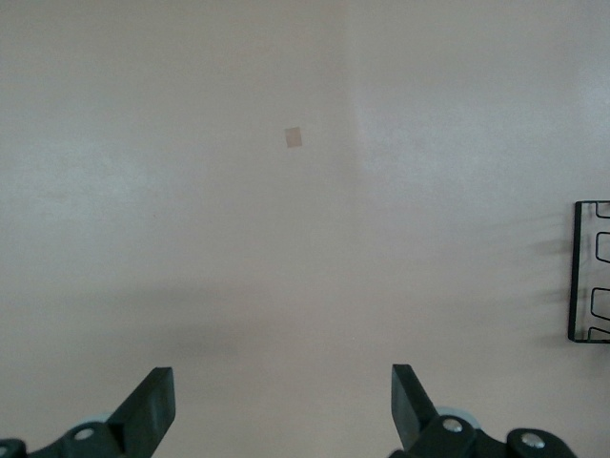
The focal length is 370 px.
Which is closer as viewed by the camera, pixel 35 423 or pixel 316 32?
pixel 316 32

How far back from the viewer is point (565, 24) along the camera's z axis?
1.854ft

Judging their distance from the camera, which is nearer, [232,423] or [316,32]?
[316,32]

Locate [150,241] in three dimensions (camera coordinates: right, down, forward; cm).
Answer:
(-25.1, 1.4, 58.7)

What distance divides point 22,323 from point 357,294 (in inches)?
21.48

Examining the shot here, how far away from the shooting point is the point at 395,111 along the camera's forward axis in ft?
1.884

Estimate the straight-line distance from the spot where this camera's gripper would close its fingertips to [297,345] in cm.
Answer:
44.7

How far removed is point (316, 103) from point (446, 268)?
33.1 centimetres

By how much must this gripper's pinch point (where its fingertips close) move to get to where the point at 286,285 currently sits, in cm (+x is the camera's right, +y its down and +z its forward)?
(-2.4, 2.1, 42.6)

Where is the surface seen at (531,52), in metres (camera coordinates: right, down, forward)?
(0.347, -0.279, 0.568)

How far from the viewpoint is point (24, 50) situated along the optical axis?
0.569m

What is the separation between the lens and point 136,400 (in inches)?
4.87

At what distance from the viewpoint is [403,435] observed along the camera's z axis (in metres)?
0.131

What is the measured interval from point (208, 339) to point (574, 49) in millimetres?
732

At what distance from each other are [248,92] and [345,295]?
13.91 inches

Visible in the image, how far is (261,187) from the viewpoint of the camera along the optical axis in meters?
0.581

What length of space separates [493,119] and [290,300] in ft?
1.401

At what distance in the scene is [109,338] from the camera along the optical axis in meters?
0.596

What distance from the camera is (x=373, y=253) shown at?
1.926 ft

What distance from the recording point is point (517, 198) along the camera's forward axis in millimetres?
581

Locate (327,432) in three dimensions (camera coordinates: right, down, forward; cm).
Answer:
(3.2, 32.8, 60.3)

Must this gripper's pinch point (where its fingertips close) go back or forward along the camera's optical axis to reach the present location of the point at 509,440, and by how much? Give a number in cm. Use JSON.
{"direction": "back", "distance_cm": 6.5}

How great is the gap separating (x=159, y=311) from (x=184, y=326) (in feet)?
0.153

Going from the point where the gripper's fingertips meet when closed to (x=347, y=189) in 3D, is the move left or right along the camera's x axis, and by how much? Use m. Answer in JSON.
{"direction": "right", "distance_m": 0.072}
